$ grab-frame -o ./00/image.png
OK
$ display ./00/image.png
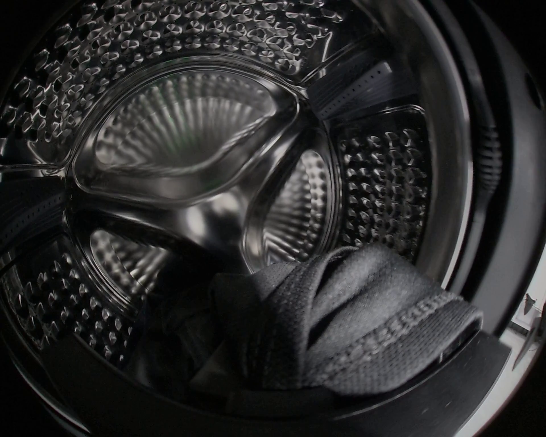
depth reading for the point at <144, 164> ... 0.150m
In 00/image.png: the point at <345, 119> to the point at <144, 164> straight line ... 0.309m
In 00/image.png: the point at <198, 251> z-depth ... 0.193m
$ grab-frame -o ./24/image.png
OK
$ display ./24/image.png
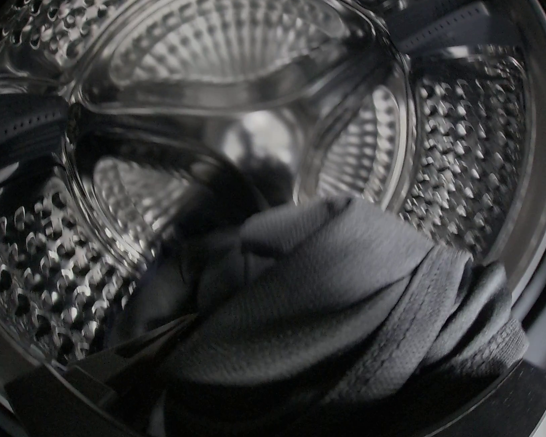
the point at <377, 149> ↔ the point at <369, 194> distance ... 0.077m
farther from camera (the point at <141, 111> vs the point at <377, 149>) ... The point at <377, 149>
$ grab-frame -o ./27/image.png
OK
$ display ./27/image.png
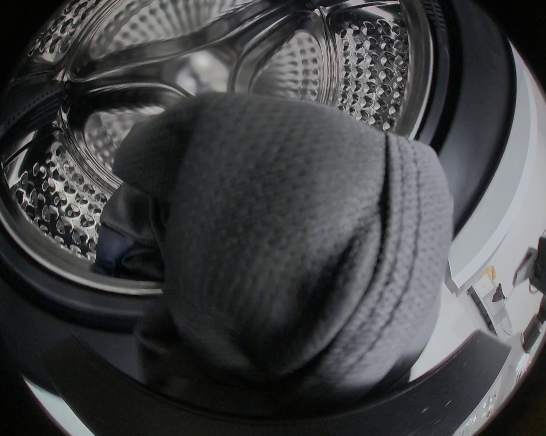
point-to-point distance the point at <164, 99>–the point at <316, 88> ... 0.275m
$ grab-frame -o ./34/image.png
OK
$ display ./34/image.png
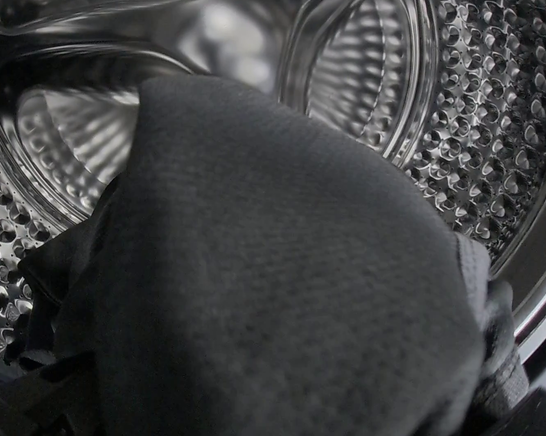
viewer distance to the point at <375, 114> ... 0.258m
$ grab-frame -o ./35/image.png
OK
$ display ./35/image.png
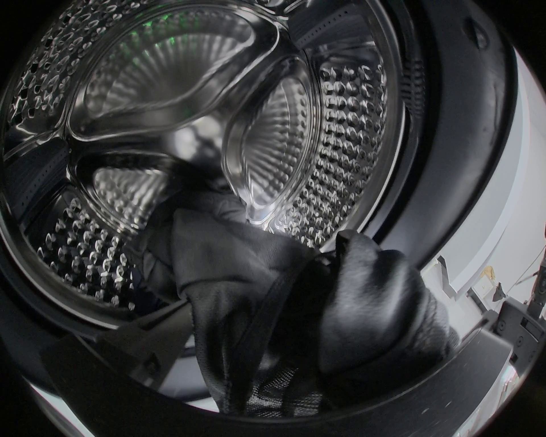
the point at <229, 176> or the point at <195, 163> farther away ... The point at <229, 176>
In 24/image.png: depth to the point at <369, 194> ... 0.276m
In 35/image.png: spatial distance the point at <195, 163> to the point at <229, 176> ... 0.063m
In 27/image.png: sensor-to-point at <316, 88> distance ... 0.233m
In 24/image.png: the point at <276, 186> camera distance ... 0.195m
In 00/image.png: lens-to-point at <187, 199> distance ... 0.176m
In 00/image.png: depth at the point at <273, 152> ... 0.212m
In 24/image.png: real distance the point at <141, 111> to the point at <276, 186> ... 0.177m
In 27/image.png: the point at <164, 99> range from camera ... 0.141m
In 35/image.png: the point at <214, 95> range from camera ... 0.164m
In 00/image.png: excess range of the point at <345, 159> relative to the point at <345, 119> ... 0.057m
